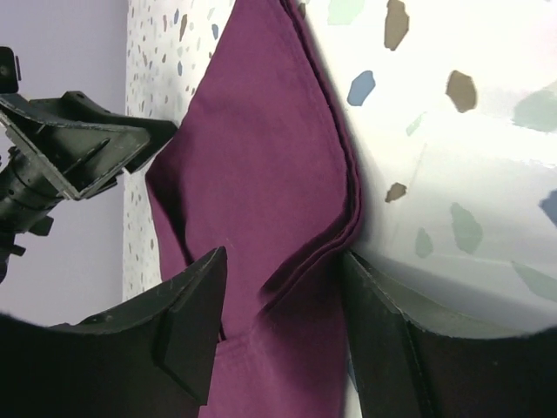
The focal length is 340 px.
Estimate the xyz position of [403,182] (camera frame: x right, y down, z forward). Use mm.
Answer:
(43, -12, 125)

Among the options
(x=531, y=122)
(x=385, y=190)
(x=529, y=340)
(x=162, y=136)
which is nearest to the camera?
(x=529, y=340)

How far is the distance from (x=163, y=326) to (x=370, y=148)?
101 mm

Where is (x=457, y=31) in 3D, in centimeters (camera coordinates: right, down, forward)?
(5.4, -5.7, 10.6)

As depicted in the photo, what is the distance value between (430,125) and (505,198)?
34mm

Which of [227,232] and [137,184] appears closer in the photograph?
[227,232]

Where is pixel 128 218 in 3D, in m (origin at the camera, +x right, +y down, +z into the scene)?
(-0.279, 0.006, 0.604)

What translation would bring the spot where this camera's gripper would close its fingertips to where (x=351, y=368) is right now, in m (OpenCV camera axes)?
(0.031, 0.051, 0.002)

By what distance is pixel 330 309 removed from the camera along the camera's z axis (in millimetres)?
145

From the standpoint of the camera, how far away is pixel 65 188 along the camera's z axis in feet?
0.947

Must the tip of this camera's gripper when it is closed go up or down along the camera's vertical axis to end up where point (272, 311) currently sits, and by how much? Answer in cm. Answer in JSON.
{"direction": "down", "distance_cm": 2.2}

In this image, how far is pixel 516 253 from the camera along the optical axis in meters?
0.096

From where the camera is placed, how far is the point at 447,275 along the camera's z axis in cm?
11.3

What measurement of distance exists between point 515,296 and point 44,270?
0.775m

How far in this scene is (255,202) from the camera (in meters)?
0.204

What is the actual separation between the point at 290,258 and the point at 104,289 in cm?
72.0

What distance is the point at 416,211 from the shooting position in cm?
12.1

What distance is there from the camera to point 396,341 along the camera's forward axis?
0.072m

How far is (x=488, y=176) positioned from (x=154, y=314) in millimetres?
99

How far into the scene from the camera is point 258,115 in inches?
7.58

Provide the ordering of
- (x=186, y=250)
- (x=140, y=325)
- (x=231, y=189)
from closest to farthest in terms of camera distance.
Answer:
(x=140, y=325)
(x=231, y=189)
(x=186, y=250)

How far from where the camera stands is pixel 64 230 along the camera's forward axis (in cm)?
64.2

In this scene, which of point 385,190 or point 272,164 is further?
point 272,164

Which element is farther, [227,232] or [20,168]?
[20,168]

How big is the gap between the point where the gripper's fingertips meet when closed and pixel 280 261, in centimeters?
3.3

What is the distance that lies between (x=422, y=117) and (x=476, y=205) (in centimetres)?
3.5

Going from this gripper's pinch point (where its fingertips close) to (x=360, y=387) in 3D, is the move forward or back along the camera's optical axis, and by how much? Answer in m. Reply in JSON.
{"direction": "back", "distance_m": 0.043}
